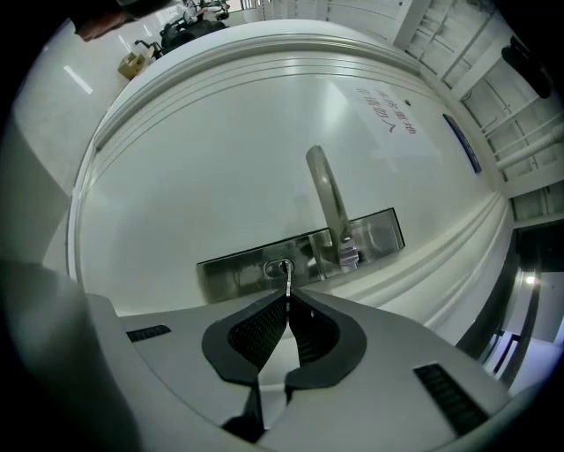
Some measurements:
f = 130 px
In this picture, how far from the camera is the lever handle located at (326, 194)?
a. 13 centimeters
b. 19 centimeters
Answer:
a.
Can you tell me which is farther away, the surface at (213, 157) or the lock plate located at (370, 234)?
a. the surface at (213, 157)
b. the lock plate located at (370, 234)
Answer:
a.
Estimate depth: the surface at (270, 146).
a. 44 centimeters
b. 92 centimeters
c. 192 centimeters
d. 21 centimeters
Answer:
d.
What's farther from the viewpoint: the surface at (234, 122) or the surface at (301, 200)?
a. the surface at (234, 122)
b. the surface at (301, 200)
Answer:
a.
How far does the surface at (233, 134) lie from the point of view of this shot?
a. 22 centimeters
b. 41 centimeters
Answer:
a.
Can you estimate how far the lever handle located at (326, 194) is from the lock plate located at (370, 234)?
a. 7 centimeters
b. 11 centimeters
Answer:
b.
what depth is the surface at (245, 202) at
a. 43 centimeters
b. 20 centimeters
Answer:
b.
